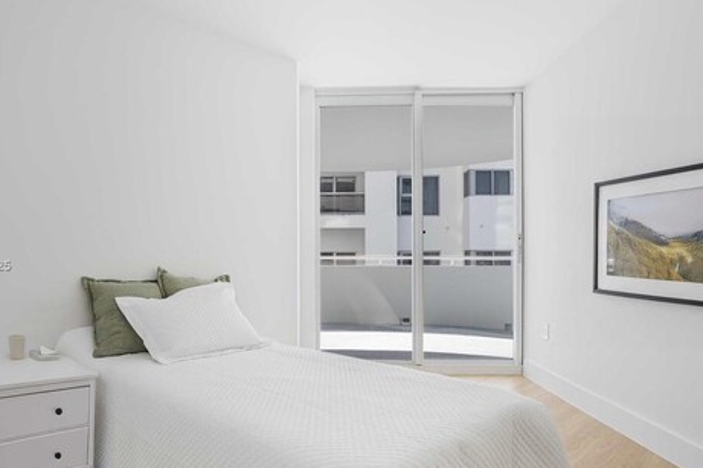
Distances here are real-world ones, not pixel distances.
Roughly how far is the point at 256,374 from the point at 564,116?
10.1ft

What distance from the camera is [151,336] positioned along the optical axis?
2460mm

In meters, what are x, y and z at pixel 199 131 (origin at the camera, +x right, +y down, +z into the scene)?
(-1.00, -0.66, 3.47)

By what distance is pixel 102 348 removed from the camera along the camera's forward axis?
2.49 m

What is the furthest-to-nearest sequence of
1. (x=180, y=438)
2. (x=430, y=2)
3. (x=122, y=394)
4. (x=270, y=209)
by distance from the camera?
(x=270, y=209) → (x=430, y=2) → (x=122, y=394) → (x=180, y=438)

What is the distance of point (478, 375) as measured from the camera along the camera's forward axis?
4696 millimetres

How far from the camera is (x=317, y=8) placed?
3335mm

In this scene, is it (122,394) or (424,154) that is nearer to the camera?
(122,394)

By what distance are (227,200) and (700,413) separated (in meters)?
2.91

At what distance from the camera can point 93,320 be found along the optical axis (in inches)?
105

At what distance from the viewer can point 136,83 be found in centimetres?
313

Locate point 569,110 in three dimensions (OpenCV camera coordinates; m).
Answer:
(1.55, -0.88, 4.06)

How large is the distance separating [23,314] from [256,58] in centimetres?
234

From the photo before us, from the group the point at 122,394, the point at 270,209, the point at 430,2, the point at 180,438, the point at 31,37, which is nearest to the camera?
the point at 180,438

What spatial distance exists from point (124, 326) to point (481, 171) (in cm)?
350

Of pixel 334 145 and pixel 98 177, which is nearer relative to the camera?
pixel 98 177

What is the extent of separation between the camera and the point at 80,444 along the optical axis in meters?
2.11

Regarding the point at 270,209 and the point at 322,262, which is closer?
the point at 270,209

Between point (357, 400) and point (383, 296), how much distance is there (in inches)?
119

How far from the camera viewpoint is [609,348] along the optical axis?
3512 millimetres

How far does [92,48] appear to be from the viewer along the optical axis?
9.62 feet

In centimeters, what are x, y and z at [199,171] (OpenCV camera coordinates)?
(-100, -41, 345)

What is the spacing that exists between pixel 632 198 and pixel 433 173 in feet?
6.30
